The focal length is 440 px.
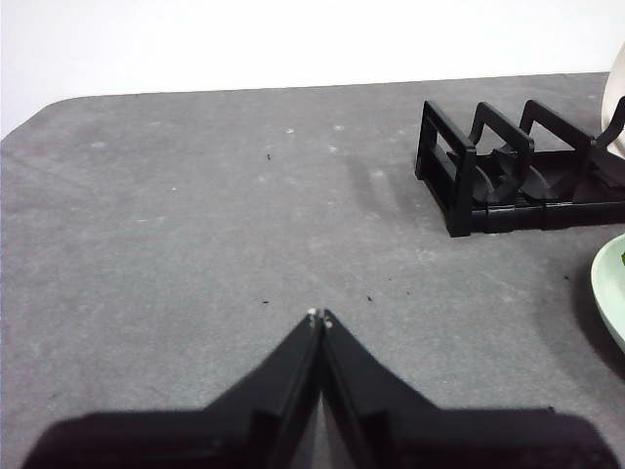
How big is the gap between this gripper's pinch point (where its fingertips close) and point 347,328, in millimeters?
161

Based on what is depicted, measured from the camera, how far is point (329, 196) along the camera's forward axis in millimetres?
432

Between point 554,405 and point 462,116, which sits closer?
point 554,405

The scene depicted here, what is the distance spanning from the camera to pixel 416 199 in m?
0.42

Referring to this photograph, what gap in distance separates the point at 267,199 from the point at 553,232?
255 millimetres

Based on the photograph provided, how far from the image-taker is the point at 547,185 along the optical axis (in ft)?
1.26

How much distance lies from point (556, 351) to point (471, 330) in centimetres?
4.9

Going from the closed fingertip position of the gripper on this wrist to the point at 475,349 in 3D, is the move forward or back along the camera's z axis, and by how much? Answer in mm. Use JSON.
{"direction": "forward", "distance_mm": 141}

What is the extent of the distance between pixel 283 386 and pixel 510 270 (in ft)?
0.95

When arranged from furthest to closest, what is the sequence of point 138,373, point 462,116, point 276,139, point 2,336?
point 462,116, point 276,139, point 2,336, point 138,373

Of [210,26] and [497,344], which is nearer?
[497,344]

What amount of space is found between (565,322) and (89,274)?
34.0 cm

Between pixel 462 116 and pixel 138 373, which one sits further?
pixel 462 116

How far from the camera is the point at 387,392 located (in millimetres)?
84

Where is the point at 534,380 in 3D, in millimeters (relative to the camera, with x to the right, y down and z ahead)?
(122, 83, 254)

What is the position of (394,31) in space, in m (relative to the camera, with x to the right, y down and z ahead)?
(0.120, -0.328, 0.719)

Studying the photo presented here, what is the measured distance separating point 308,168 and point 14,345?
306 millimetres

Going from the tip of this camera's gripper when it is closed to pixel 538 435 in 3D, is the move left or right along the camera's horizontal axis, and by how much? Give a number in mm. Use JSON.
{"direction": "right", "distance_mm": 26}

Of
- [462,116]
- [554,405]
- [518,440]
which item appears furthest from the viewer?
[462,116]

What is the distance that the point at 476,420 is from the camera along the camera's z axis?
55 millimetres

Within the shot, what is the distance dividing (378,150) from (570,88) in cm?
39.5

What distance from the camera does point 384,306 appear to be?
306 millimetres

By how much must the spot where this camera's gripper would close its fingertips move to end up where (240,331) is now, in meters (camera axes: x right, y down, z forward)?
(-0.051, 0.036, 0.157)

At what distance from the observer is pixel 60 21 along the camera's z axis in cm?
65.6

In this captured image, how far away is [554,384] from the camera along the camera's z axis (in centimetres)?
25.2

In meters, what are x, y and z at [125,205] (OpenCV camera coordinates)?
(-0.184, -0.028, 0.422)

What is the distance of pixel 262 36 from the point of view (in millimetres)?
698
